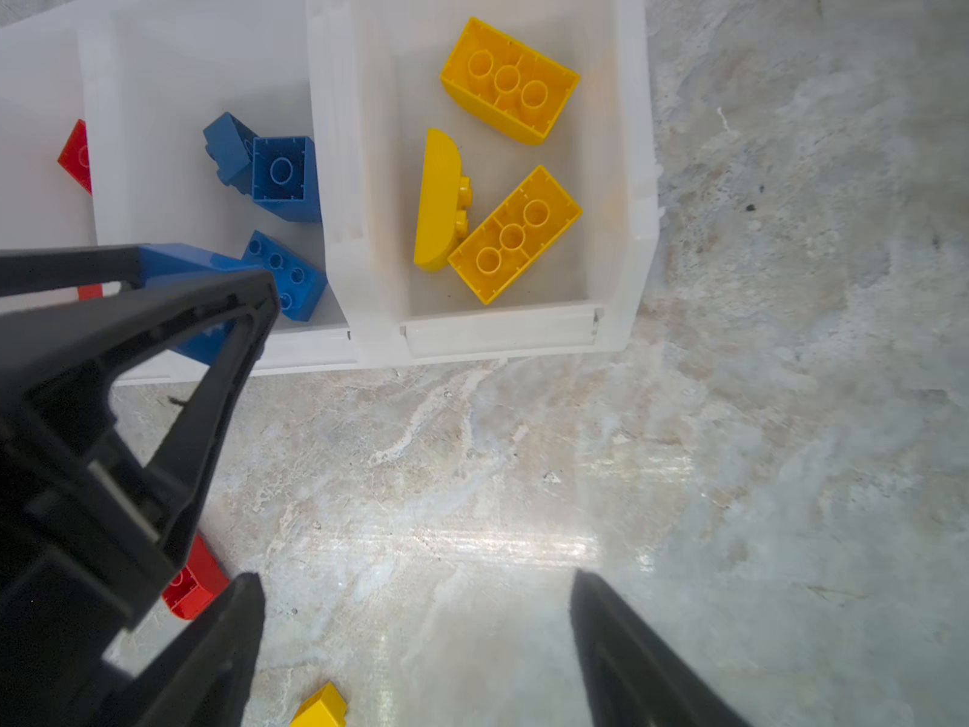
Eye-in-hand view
Prompt: How far to the side of the end effector does the red lego seen at 199,581 lie in centimetres? Answer in a sentence.
Response: The lateral offset of the red lego seen at 199,581 from the gripper fingertips is 15.1 cm left.

Prompt: For the TCP to reach the yellow lego seen at 538,210, what translation is needed in the TCP frame in centimetres? Answer in a sentence.
Response: To bring the fingertips to the yellow lego seen at 538,210, the gripper must move 5.7 cm right, 6.0 cm up and 16.1 cm forward.

Prompt: Determine the lateral and vertical displacement of the end effector required to align it with the studded blue brick seen at 300,281 in the gripper's own frame. I need it in centimetres. Answer in a sentence.
Response: For the TCP to aim directly at the studded blue brick seen at 300,281, the required in-plane correction is 7.7 cm left and 2.0 cm up.

Prompt: How much further along its pointing direction must the tool tip go to reach the level of the red lego seen at 199,581 in centimetres? Answer in a sentence.
Response: In the pointing direction, the distance still to close between the jaws and the red lego seen at 199,581 is 11.6 cm.

Prompt: Tell me the along-axis distance from the gripper's tips to the studded blue brick seen at 300,281. I need it in centimetres. Answer in a sentence.
Response: Depth-wise, along the approach, the studded blue brick seen at 300,281 lies in front of the fingers by 17.4 cm.

